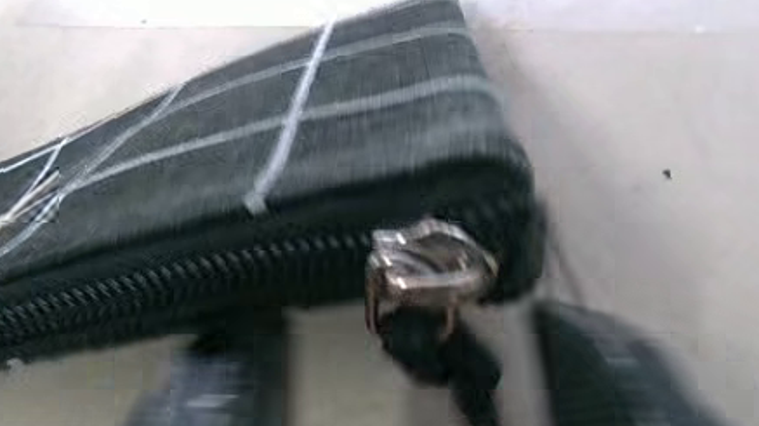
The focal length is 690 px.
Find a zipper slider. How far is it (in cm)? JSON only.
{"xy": [428, 263], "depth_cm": 7.6}
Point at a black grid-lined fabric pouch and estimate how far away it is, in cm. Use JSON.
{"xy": [235, 193], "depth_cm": 8.6}
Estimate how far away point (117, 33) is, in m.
0.227
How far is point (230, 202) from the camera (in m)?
0.085
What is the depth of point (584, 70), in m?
0.152
